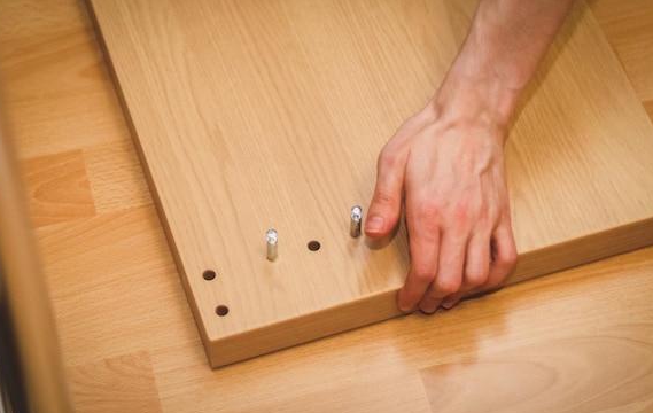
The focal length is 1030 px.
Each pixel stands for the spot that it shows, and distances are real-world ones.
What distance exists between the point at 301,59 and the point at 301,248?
212 mm

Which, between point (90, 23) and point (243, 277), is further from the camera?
point (90, 23)

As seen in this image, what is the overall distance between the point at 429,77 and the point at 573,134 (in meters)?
0.15

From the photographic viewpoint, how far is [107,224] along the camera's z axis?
0.98 metres

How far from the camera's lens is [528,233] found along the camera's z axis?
0.94 m

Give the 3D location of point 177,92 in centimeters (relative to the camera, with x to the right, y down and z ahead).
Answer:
(-15, -11, 100)

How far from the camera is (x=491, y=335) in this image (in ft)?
3.08

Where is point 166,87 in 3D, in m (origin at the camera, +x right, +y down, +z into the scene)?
(-0.16, -0.12, 1.00)

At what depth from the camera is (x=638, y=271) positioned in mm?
977

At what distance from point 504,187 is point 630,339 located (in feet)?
0.59

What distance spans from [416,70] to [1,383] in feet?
1.91

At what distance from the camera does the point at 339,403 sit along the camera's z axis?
90 centimetres

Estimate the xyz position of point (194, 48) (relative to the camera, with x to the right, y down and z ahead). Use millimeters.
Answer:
(-132, -158, 1029)

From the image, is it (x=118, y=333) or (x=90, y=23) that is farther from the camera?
(x=90, y=23)

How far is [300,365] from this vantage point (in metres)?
0.92

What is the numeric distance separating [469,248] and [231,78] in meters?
0.30

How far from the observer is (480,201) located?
0.90m

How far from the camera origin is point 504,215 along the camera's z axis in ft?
3.02

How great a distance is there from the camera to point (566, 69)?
1.04 meters

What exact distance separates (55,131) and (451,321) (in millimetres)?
436
